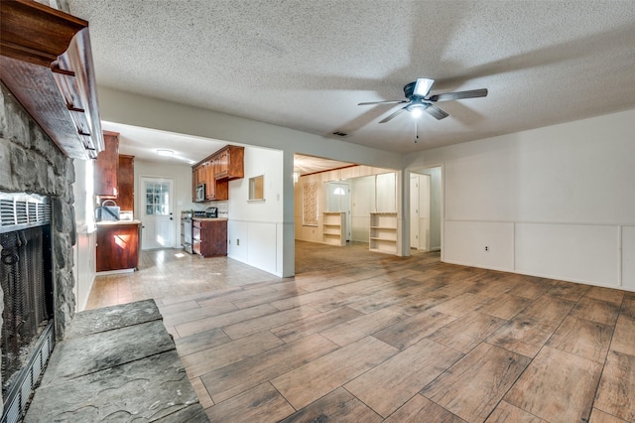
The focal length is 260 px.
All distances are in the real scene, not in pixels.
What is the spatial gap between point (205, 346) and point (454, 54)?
301 cm

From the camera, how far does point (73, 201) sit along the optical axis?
73.9 inches

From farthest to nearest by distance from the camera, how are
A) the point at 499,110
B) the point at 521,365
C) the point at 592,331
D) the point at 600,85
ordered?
the point at 499,110, the point at 600,85, the point at 592,331, the point at 521,365

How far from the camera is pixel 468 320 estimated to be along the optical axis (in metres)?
2.46

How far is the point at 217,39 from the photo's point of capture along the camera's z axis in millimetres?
1959

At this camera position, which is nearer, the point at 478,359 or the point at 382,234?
the point at 478,359

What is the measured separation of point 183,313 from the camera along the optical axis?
2643mm

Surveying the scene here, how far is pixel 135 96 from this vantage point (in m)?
2.84

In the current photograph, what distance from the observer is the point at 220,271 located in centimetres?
441

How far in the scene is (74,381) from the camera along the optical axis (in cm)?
107

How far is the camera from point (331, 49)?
81.0 inches

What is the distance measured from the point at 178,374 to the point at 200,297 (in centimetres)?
217

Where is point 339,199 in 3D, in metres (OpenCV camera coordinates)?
(0.76, -0.42, 8.93)

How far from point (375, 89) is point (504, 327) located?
2.54 m

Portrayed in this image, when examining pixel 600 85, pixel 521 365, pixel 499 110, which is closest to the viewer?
pixel 521 365

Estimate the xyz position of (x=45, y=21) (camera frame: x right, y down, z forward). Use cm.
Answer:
(-64, -45, 62)

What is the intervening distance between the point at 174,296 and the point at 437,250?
19.8ft

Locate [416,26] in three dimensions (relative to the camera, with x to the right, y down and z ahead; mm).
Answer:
(678, -1271, 1806)

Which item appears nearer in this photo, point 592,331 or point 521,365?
point 521,365

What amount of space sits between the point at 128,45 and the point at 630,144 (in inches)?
221

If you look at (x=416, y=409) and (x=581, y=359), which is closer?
(x=416, y=409)

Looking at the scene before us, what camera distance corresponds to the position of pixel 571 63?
225 cm

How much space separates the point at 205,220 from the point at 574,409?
573 cm
